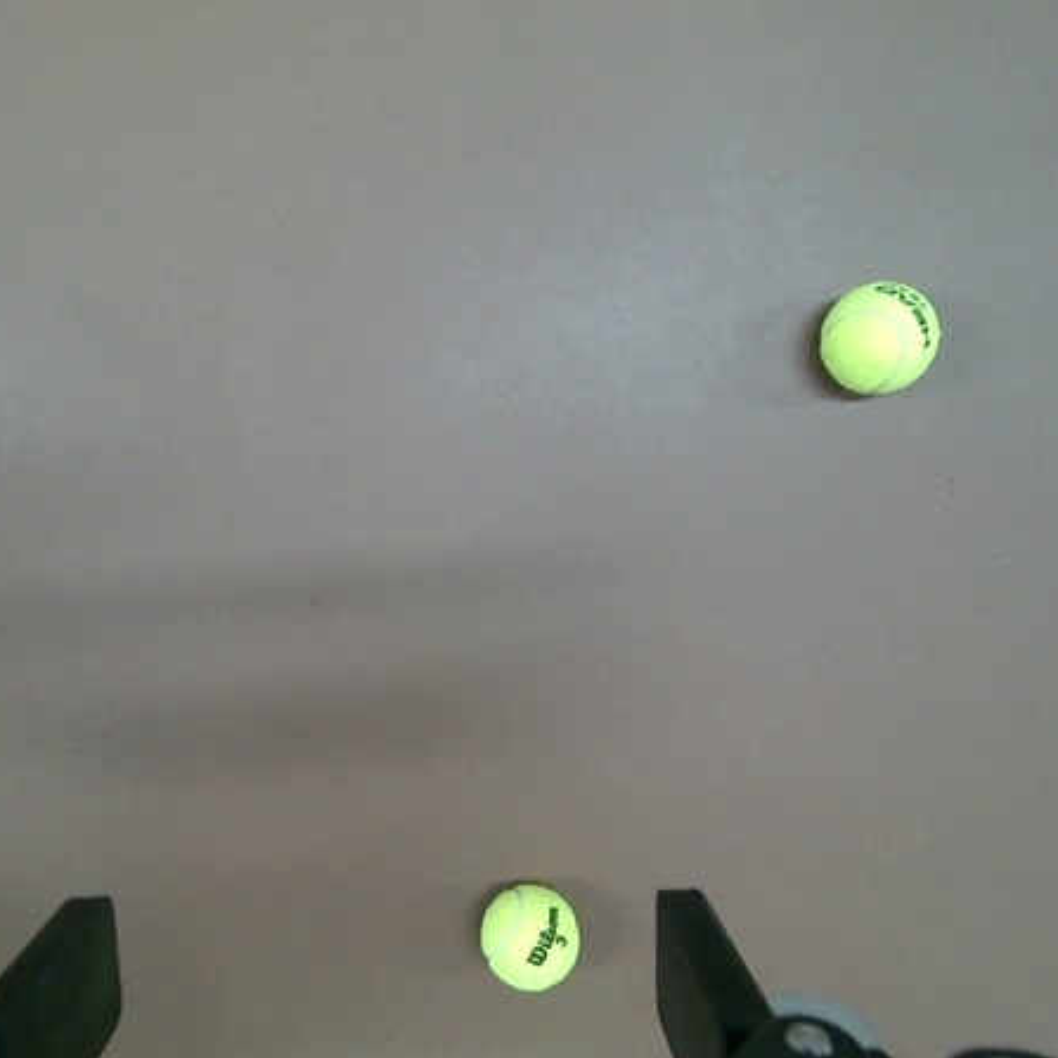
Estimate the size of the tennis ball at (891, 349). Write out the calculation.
Physical size ≈ 6.6 cm
Endpoints: (841, 299), (920, 378)
Apparent size = √((920 - 841)² + (378 - 299)²) = 112 px
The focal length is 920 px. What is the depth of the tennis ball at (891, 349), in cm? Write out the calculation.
Distance = focal length × physical size / apparent size = 920 × 6.6 / 112 = 54.2 cm
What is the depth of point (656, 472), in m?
0.616
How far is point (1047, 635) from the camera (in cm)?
61.5
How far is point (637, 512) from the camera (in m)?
0.621
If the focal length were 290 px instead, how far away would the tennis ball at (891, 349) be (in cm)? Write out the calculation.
Distance = focal length × physical size / apparent size = 290 × 6.6 / 112 = 17.1 cm
